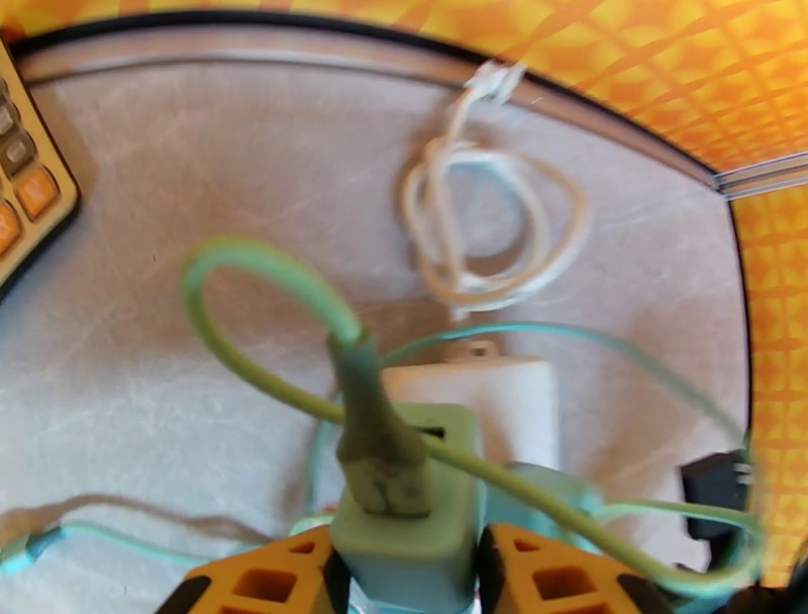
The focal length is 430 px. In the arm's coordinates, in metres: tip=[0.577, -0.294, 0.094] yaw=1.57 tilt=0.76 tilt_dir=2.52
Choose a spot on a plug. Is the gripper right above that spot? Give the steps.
Plug: pixel (404, 505)
Spot straight below the gripper: (318, 469)
Offset right in the picture: about -0.015 m (as if seen from straight overhead; perspective puts the point's pixel right of the landing spot)
Offset up in the picture: about 0.015 m (as if seen from straight overhead; perspective puts the point's pixel below the landing spot)
Picture right, in the arm's axes = (cos(yaw), sin(yaw)) = (cos(1.57), sin(1.57)) = (0.001, 1.000)
Picture up, in the arm's axes = (-sin(yaw), cos(yaw)) = (-1.000, 0.001)
Move = offset right * picture right + offset up * picture up = -0.015 * (0.001, 1.000) + 0.015 * (-1.000, 0.001) = (-0.015, -0.015) m
New position = tip + move = (0.577, -0.294) + (-0.015, -0.015) = (0.562, -0.309) m
Length of the move = sqrt((-0.015)^2 + (-0.015)^2) = 0.021 m
Lined up (within 0.02 m)? 0.021 >= 0.02, so no
